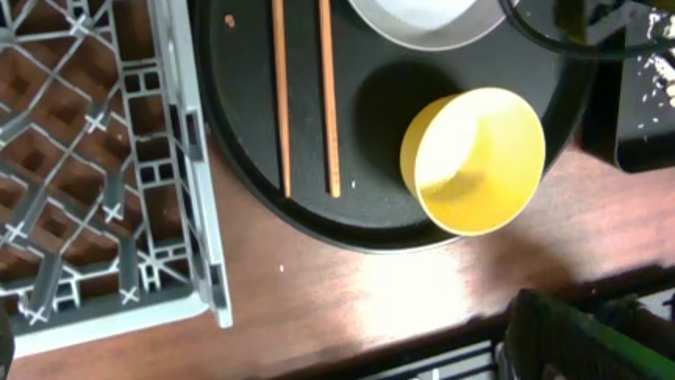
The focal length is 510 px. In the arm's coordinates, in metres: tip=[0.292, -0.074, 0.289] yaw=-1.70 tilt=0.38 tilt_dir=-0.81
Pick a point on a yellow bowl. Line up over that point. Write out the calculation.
Yellow bowl: at (472, 146)
Where the gripper would land: (164, 125)
Gap right in the image ≈ 0.270 m
Gap up in the image ≈ -0.026 m
Image right, in the arm's axes = (cos(yaw), sin(yaw)) = (cos(-1.70), sin(-1.70)) = (-0.129, -0.992)
Image up, in the arm's axes = (-sin(yaw), cos(yaw)) = (0.992, -0.129)
Move = gap right × image right + gap up × image up = 0.270 × (-0.129, -0.992) + (-0.026) × (0.992, -0.129) = (-0.061, -0.264) m
New position = tip + move = (0.292, -0.074) + (-0.061, -0.264) = (0.231, -0.338) m
Distance to move = √((-0.061)² + (-0.264)²) = 0.271 m
Already lined up (within 0.02 m)? 0.271 ≥ 0.02, so no
